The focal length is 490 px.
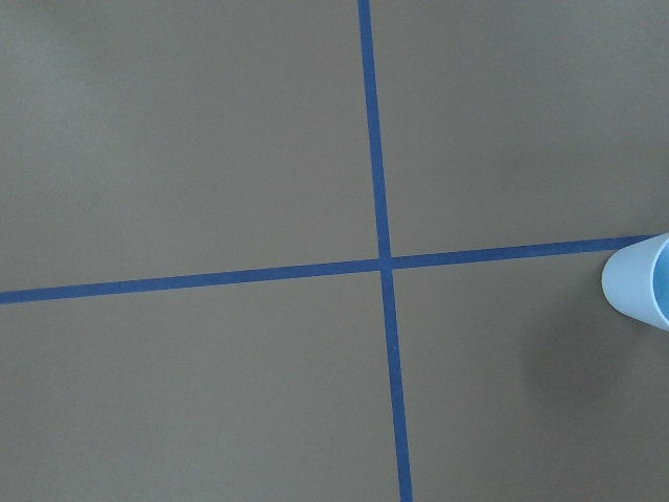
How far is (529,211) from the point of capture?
40.3cm

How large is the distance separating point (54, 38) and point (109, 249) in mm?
193

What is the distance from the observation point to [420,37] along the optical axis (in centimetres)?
41.2

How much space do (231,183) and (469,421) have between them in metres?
0.280

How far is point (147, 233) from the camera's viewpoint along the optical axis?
1.352 ft

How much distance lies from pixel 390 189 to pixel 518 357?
0.570ft

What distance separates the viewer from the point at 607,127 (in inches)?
15.89

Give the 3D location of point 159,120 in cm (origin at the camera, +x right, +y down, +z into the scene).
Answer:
(-15.0, -11.3, 41.6)

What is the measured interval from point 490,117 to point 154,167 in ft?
0.945

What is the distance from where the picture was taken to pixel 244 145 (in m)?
0.413

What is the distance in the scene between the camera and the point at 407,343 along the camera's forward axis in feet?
1.316

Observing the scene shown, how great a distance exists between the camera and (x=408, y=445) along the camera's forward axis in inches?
15.65

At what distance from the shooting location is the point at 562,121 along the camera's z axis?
1.329 ft

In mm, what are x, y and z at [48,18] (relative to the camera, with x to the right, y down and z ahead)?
(-251, -206, 423)

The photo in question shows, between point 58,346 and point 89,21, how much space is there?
283 millimetres

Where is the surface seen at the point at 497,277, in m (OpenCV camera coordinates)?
(0.134, 0.020, 0.401)

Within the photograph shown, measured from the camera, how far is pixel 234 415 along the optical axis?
0.403 metres

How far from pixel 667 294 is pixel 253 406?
0.350m
